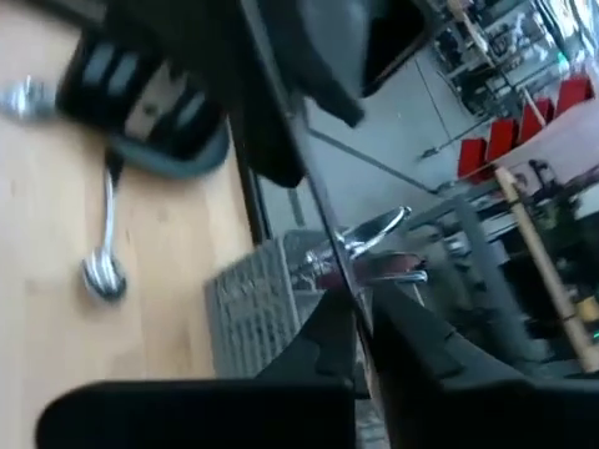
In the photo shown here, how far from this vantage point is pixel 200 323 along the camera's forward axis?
43.6cm

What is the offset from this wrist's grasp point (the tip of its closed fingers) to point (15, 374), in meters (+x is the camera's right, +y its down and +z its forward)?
(-0.228, 0.093, 0.201)

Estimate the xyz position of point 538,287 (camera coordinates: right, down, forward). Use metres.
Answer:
(1.416, 0.374, 2.271)

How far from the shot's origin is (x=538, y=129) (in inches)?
130.63

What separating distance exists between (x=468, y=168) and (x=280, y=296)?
376.8cm

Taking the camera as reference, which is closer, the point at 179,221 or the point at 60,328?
the point at 60,328

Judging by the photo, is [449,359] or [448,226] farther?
[448,226]

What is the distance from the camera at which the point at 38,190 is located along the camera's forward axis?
1.241ft

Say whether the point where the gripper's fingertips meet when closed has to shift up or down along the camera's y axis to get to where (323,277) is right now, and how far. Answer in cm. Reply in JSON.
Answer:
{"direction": "down", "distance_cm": 3.4}

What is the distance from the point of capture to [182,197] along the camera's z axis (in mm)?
494

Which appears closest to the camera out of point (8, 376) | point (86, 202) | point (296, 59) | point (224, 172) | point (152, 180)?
point (296, 59)

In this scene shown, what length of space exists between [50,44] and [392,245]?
2436mm

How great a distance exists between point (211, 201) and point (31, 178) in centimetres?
19.6

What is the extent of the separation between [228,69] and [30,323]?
0.324 m

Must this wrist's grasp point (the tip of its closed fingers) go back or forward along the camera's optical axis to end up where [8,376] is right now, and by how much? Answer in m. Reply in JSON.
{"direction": "forward", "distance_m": 0.198}

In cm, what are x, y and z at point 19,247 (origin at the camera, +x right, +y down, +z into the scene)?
(-23.3, 1.9, 34.8)

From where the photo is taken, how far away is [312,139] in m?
2.507

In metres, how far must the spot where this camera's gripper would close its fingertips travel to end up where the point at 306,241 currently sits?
0.299

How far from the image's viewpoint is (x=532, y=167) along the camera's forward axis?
8.652 feet

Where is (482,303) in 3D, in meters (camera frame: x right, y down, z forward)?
(1.140, 0.494, 2.417)

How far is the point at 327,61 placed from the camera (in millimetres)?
88

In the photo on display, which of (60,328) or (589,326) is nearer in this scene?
(60,328)

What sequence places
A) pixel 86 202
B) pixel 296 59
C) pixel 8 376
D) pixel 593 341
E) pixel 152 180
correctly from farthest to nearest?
1. pixel 593 341
2. pixel 152 180
3. pixel 86 202
4. pixel 8 376
5. pixel 296 59

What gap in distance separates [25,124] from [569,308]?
2442mm

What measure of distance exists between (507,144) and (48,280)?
3919 millimetres

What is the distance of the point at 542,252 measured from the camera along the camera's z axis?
216.0 cm

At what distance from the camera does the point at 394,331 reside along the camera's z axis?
75 millimetres
